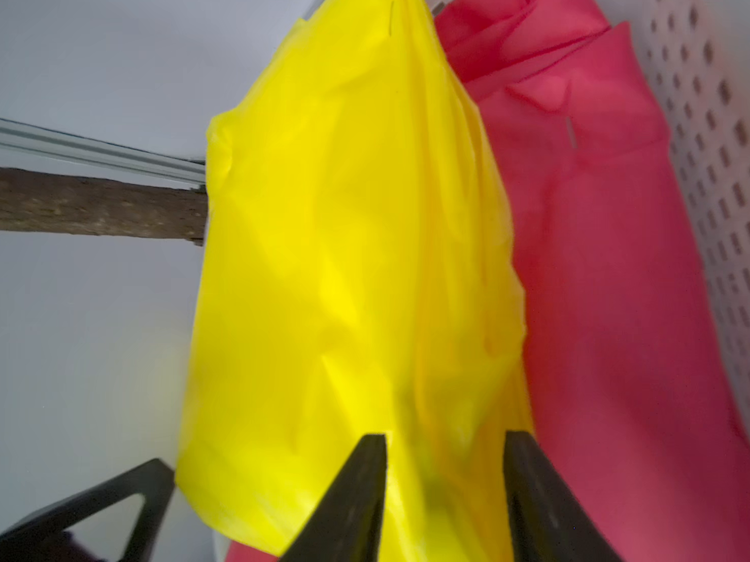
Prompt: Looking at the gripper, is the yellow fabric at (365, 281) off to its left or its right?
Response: Left

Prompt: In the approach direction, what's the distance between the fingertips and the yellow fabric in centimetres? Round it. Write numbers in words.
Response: Three centimetres

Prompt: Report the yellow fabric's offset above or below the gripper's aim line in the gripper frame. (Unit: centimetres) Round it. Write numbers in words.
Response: Up: three centimetres

